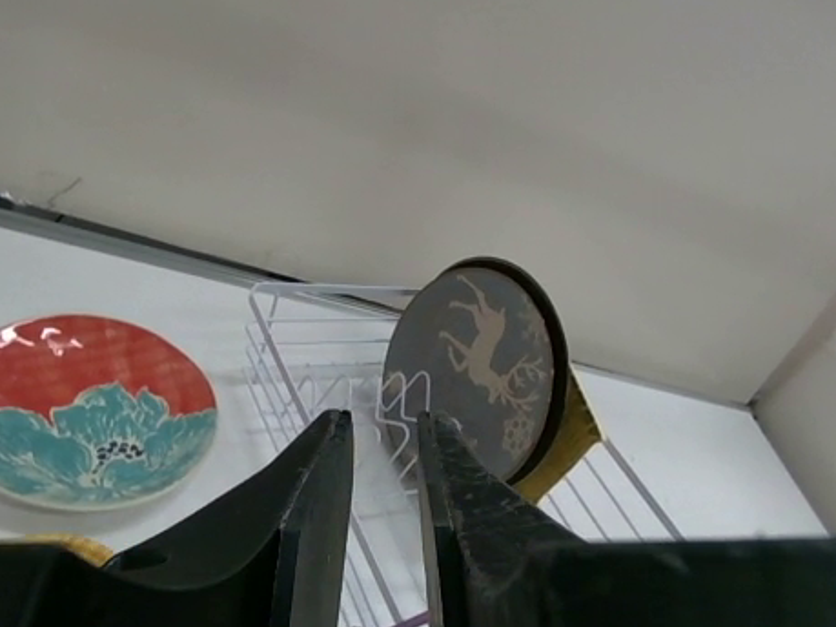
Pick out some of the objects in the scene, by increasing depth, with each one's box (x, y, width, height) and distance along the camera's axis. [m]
1. yellow object: [514, 372, 91, 131]; 0.622 m
2. dark gray round plate: [384, 259, 184, 224]; 0.651 m

